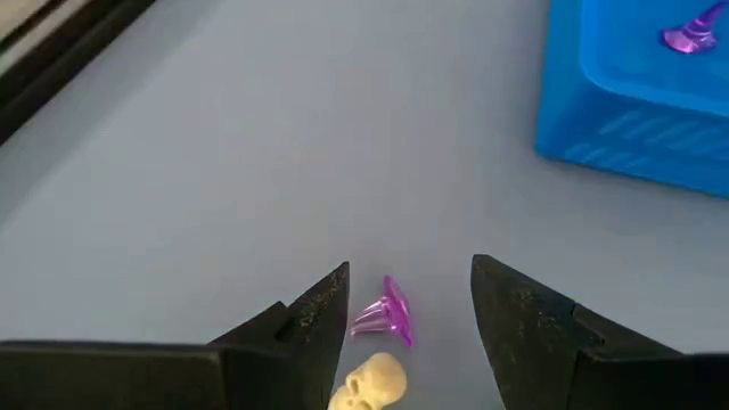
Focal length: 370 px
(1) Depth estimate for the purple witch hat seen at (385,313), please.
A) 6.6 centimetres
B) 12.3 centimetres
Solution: B
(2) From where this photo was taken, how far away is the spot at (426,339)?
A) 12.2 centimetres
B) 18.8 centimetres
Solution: A
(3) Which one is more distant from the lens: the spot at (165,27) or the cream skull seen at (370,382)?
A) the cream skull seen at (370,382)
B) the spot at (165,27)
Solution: B
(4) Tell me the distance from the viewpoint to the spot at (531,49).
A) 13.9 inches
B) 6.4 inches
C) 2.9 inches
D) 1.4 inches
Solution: B
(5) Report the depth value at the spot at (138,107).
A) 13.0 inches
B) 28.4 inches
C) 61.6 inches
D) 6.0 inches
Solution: D
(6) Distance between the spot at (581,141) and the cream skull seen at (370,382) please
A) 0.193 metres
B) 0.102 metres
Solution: B
